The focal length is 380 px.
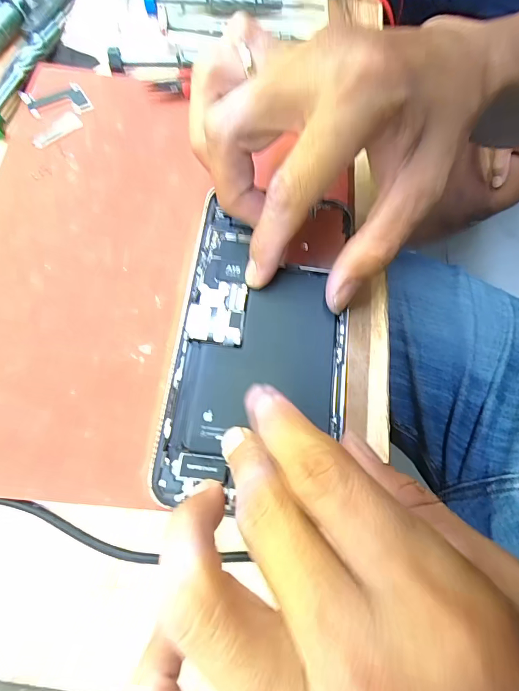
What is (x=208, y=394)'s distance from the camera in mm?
163

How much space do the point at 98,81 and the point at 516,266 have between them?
1421 millimetres

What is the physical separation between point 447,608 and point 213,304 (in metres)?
0.138

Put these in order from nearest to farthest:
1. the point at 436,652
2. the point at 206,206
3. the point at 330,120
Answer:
the point at 436,652, the point at 330,120, the point at 206,206

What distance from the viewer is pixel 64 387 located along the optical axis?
16.5 cm

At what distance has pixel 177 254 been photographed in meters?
0.192

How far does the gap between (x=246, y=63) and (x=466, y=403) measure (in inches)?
12.55

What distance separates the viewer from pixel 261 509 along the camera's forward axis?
4.06 inches

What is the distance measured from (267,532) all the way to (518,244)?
145.5 cm

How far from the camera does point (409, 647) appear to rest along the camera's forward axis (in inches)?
2.99

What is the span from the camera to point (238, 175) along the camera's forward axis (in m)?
0.153

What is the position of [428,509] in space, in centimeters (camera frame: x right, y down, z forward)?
(5.4, 5.3, 12.2)

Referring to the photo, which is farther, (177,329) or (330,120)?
(177,329)

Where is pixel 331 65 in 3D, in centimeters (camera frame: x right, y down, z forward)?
(2.5, -9.9, 13.3)

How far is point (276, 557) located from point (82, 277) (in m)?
0.155

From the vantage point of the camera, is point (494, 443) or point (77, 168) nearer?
point (77, 168)

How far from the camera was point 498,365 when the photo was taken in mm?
339

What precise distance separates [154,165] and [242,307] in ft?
0.341

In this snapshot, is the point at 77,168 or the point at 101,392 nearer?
the point at 101,392

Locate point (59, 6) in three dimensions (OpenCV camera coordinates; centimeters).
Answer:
(-13.5, -22.9, 25.4)

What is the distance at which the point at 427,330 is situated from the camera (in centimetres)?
34.7

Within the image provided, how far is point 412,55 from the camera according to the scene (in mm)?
135

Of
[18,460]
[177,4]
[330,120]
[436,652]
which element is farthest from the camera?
[177,4]
